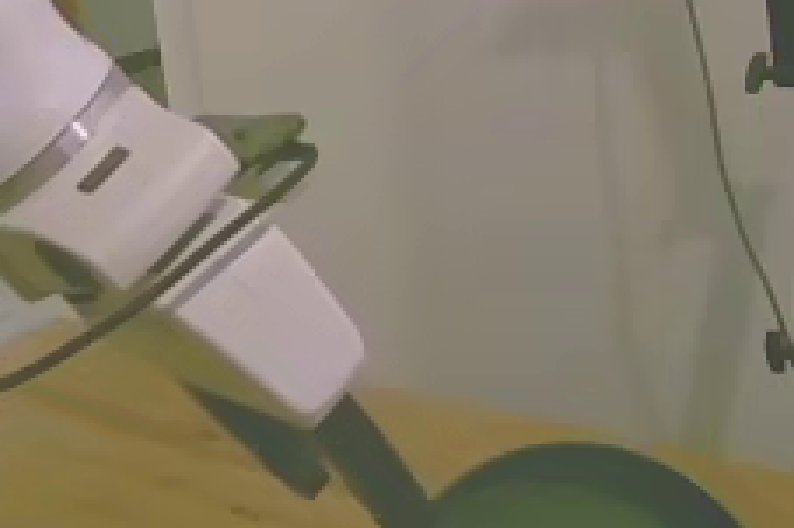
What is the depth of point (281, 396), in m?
0.474
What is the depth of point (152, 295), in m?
0.468
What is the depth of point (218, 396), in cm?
61.4
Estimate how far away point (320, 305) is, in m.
0.477
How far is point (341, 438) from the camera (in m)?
0.530
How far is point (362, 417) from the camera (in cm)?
53.4
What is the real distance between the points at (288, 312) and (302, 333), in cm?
0.9
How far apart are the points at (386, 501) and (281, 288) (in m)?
0.127
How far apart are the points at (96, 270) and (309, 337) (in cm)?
7.6
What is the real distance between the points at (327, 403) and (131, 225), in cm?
11.7
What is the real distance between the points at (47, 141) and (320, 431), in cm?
15.0
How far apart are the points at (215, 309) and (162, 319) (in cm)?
7.0
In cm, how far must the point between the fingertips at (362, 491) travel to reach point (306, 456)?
4.1
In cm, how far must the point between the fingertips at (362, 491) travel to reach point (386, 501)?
5.4
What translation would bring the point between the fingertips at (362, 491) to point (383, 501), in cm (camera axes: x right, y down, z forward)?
0.4, -0.9, -5.4
